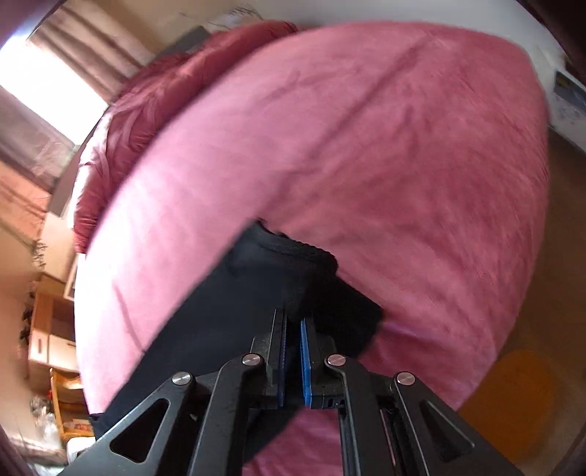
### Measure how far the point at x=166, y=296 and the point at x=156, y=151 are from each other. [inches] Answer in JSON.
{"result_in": 24.9}

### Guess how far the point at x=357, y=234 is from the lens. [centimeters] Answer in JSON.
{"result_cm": 18.3}

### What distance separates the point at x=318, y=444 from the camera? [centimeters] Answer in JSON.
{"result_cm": 12.9}

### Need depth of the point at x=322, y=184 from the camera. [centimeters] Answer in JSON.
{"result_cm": 21.8}

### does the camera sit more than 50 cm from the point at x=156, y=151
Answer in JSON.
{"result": true}

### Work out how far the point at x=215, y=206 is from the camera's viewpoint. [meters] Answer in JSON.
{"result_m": 0.282}

